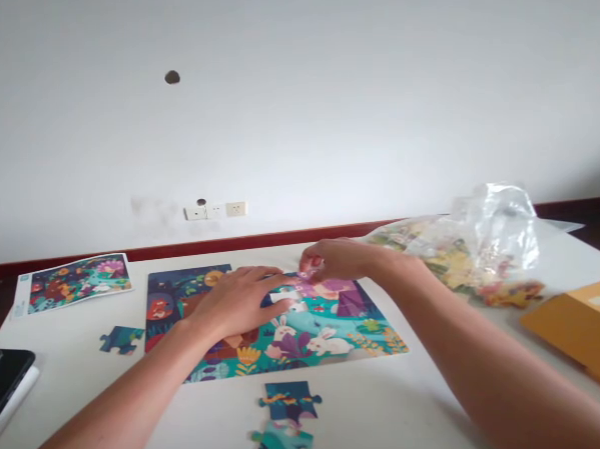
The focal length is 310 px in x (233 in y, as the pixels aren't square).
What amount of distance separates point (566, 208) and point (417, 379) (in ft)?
6.182

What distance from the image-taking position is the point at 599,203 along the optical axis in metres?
1.952

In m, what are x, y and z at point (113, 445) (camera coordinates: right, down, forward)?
(-0.149, 0.238, 0.190)

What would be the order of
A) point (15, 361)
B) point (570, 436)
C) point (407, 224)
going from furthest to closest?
1. point (407, 224)
2. point (15, 361)
3. point (570, 436)

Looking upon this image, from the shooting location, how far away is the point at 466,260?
1.471ft

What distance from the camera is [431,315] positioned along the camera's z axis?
1.013ft

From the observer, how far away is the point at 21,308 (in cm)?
36.3

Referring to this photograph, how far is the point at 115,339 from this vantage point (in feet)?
1.093

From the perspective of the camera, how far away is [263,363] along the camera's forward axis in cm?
32.9

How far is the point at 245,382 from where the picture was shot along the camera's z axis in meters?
0.303

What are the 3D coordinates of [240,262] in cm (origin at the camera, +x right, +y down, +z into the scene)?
(-10.0, 8.3, 50.9)

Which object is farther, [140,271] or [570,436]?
[140,271]

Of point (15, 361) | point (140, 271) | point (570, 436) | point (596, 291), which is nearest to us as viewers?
point (570, 436)

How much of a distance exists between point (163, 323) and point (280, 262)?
226 millimetres

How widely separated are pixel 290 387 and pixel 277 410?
0.032 metres

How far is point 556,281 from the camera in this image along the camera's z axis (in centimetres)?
47.8

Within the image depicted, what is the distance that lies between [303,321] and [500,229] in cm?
32.0

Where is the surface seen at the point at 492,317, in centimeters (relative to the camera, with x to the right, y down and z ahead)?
(23.5, 15.8, 43.3)

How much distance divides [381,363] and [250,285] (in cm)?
19.0

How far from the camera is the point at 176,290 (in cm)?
42.3

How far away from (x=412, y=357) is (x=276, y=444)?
0.195m

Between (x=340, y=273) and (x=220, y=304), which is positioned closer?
(x=220, y=304)
